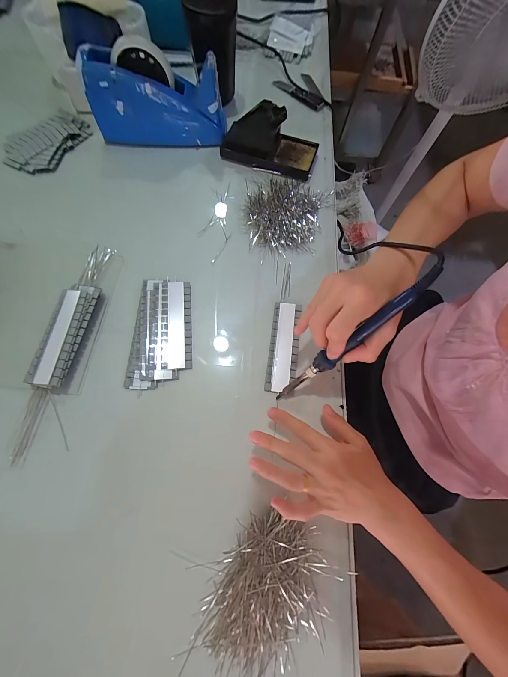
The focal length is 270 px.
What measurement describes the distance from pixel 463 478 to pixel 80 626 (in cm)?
47.8

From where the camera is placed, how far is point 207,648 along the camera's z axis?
0.26m

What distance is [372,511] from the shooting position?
26.8 centimetres

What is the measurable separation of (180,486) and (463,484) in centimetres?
38.8

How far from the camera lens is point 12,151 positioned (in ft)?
1.46

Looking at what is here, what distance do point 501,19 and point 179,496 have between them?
1017mm

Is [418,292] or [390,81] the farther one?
[390,81]

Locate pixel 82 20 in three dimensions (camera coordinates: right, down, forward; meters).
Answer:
(-0.259, -0.480, 0.403)

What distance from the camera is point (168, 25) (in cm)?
52.7

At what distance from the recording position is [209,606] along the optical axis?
0.27m

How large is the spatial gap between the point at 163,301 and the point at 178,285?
0.03 metres

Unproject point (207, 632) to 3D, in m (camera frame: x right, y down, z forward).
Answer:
(-0.045, 0.287, 0.260)

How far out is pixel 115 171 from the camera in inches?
17.74

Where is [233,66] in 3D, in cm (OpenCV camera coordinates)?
(-4.1, -53.5, 52.3)

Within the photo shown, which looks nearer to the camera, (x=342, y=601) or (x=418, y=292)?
(x=418, y=292)

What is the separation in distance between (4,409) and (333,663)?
1.534 ft

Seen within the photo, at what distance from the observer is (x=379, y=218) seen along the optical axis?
112.6 cm

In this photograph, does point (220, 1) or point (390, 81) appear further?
point (390, 81)

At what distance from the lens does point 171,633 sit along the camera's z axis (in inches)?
10.33

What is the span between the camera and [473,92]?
676 mm

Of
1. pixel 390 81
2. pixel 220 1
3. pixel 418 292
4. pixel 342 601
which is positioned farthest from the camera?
pixel 390 81

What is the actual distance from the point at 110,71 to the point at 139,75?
0.128 feet

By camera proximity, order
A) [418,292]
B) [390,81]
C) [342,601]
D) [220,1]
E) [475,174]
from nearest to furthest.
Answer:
[418,292]
[342,601]
[475,174]
[220,1]
[390,81]
